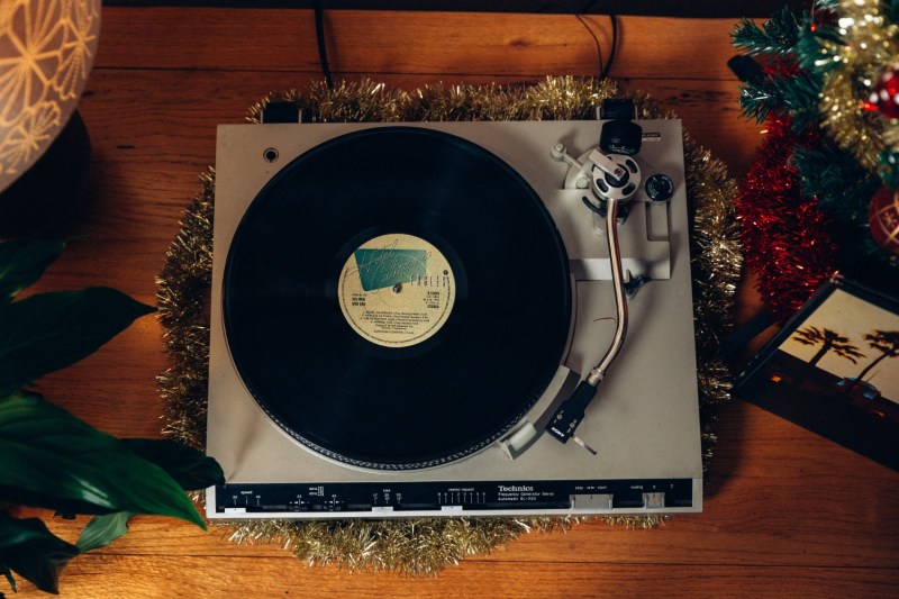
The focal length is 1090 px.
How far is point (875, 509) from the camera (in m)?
1.062
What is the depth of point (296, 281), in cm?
96.1
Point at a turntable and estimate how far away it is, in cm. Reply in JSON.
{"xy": [453, 320], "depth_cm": 97.3}
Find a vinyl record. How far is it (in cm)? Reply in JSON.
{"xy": [398, 299], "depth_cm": 99.4}
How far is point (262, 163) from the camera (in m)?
0.995
